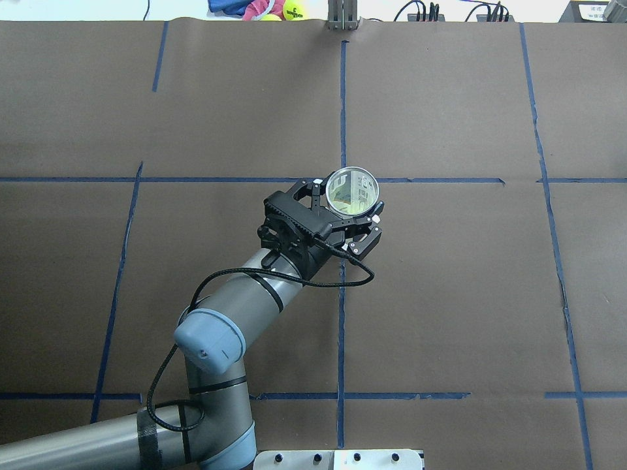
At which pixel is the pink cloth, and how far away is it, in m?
(255, 10), 1.161 m
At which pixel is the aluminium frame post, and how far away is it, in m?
(342, 14), 0.992 m
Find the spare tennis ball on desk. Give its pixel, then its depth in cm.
(293, 11), 112.1 cm
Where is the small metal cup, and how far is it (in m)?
(616, 11), 1.077 m
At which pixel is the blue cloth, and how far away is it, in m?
(231, 8), 1.170 m
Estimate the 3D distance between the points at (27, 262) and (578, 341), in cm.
99.1
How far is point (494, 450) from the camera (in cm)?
73.1
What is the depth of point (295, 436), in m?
0.73
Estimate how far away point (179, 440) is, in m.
0.55
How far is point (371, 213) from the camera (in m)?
0.66
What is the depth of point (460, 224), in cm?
86.5
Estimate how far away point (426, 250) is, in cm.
84.8
